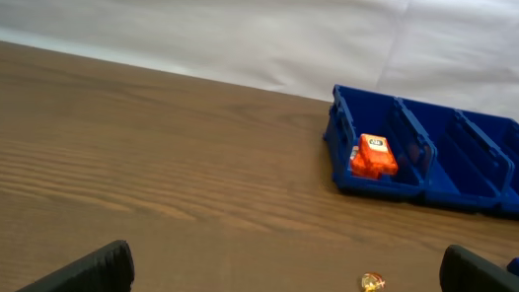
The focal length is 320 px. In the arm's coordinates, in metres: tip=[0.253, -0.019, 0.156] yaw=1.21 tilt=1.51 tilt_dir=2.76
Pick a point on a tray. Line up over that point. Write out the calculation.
Tray: at (484, 170)
Where the gripper would land: below the picture
Gap right in the picture ≈ 0.279 m
Gap up in the picture ≈ 0.292 m
Picture right, in the arm's axes = (cos(yaw), sin(yaw)) = (cos(1.21), sin(1.21)) = (0.353, 0.936)
Picture up, in the arm's axes = (-sin(yaw), cos(yaw)) = (-0.936, 0.353)
Move = gap right * picture right + gap up * picture up = 0.279 * (0.353, 0.936) + 0.292 * (-0.936, 0.353) = (-0.175, 0.364) m
Target = tip + move = (0.253, -0.019) + (-0.175, 0.364) = (0.078, 0.345) m
Length of the move = sqrt((-0.175)^2 + 0.364^2) = 0.404 m
Lined up to begin with (within 0.02 m)? 0.404 >= 0.02, so no
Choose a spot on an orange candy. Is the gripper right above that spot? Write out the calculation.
Orange candy: at (375, 156)
Where the gripper would land: below the picture
Gap right in the picture ≈ 0.130 m
Gap up in the picture ≈ 0.283 m
Picture right, in the arm's axes = (cos(yaw), sin(yaw)) = (cos(1.21), sin(1.21)) = (0.353, 0.936)
Picture up, in the arm's axes = (-sin(yaw), cos(yaw)) = (-0.936, 0.353)
Move = gap right * picture right + gap up * picture up = 0.130 * (0.353, 0.936) + 0.283 * (-0.936, 0.353) = (-0.219, 0.222) m
Target = tip + move = (0.253, -0.019) + (-0.219, 0.222) = (0.034, 0.203) m
Length of the move = sqrt((-0.219)^2 + 0.222^2) = 0.312 m
Lined up (within 0.02 m)? 0.312 >= 0.02, so no
